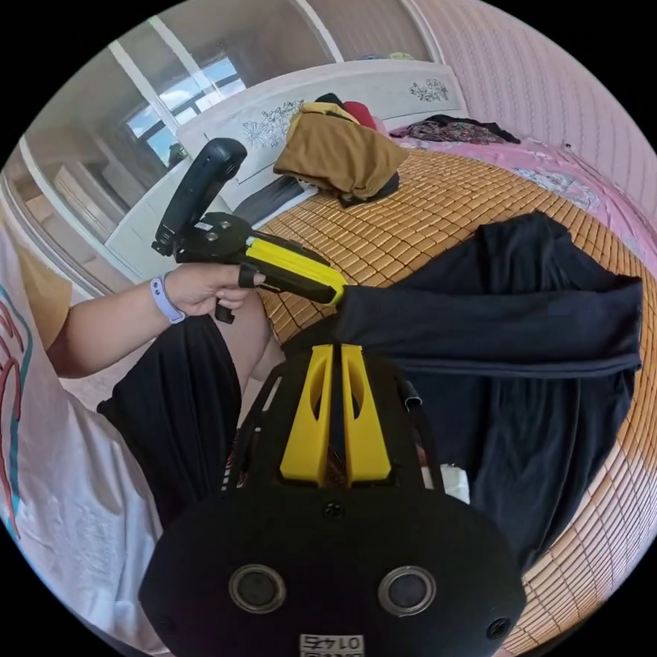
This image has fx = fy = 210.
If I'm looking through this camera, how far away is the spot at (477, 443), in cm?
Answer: 14.3
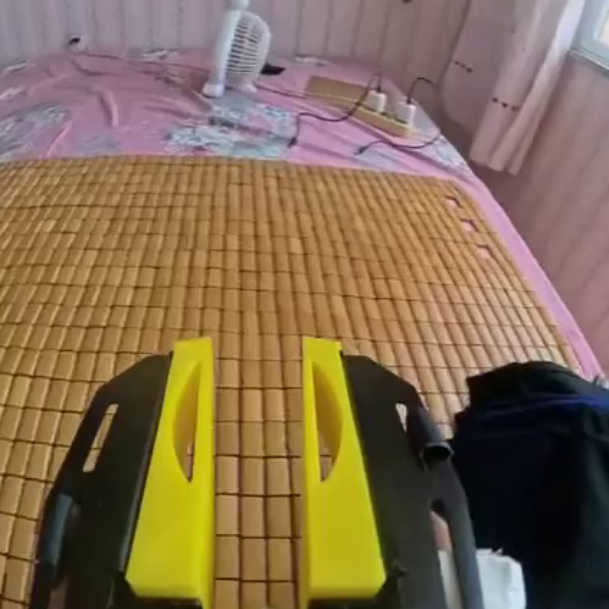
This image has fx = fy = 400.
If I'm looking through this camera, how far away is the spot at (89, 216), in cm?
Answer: 56.9
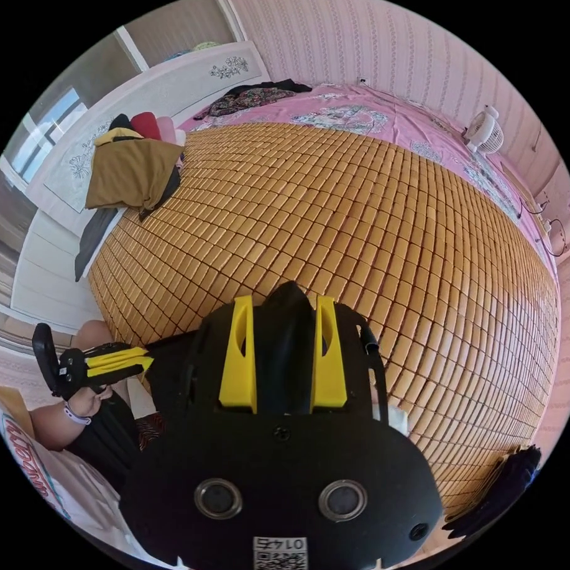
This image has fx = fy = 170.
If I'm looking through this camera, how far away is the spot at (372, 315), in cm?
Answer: 21.1
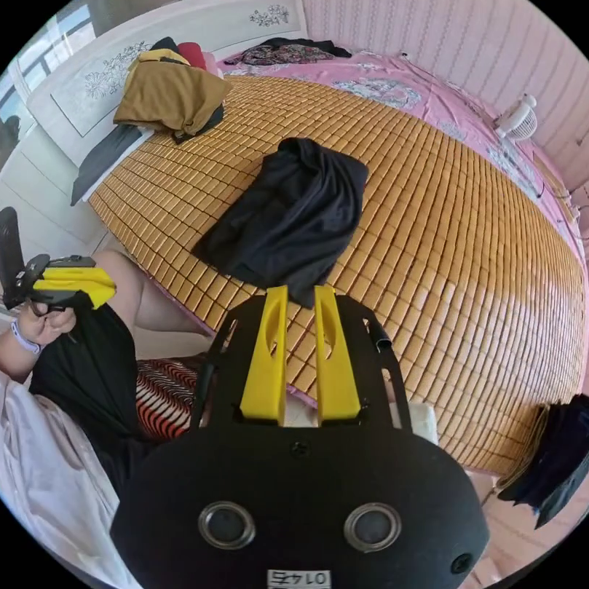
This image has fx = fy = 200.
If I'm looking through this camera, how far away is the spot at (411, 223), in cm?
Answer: 31.4
